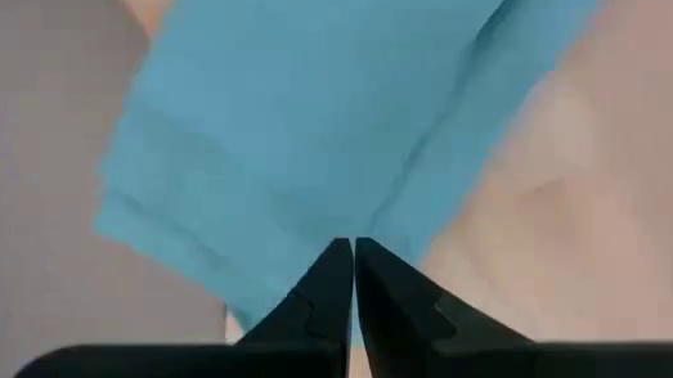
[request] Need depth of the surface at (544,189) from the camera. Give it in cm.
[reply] 15.3 cm
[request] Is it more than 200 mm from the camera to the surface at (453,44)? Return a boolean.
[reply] false
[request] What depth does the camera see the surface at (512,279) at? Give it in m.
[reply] 0.160 m
